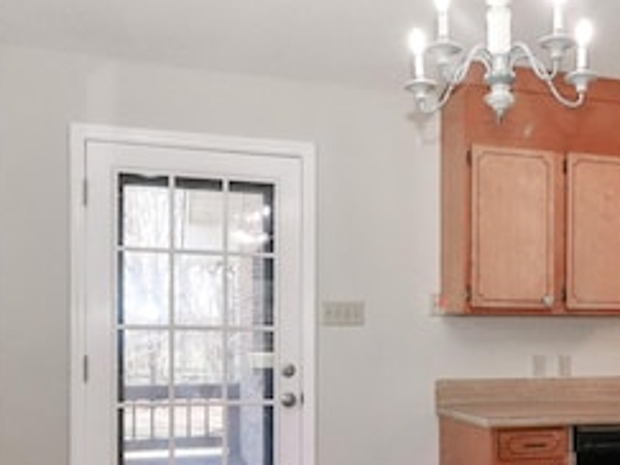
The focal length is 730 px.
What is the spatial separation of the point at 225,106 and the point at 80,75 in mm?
632

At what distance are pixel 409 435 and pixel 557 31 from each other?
2331mm

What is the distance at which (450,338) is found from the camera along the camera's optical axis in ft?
12.0

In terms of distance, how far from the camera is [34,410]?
3.29 meters

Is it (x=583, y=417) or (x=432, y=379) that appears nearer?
(x=583, y=417)

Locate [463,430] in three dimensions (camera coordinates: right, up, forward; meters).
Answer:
(0.73, -0.94, 3.29)

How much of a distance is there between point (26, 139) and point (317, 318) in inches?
58.6

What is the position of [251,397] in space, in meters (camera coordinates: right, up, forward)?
(-0.26, -0.80, 3.47)

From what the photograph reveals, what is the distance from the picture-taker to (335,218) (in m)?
3.62

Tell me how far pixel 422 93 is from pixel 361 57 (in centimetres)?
167

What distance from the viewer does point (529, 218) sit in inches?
136

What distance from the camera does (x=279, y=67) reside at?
11.8 ft

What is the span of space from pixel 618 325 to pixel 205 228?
2.27m

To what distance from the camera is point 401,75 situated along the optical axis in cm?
363

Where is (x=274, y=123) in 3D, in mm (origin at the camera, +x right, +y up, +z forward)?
(-143, 498, 3646)

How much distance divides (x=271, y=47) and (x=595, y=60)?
1557mm

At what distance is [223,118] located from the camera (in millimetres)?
3605

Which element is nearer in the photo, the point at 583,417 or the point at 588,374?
the point at 583,417

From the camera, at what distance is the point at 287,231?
3576 millimetres

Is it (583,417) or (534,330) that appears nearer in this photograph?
(583,417)

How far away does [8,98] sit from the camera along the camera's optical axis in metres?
3.47
